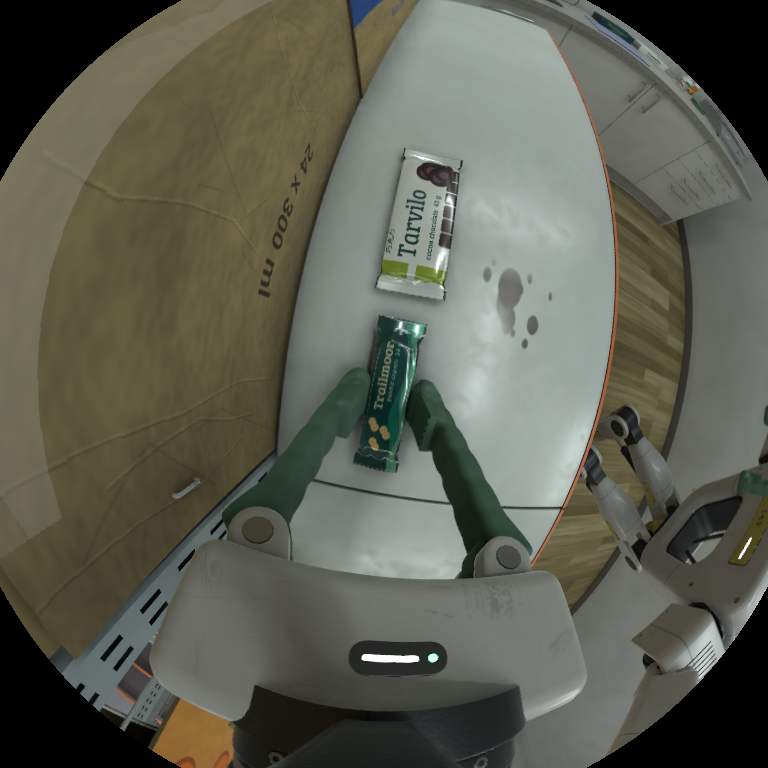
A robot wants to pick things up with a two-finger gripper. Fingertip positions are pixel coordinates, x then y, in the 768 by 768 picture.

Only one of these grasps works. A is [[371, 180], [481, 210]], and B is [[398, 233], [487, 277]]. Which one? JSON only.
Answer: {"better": "A", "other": "finger_hits_object"}

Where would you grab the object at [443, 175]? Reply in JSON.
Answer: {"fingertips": [[378, 208], [467, 225]]}

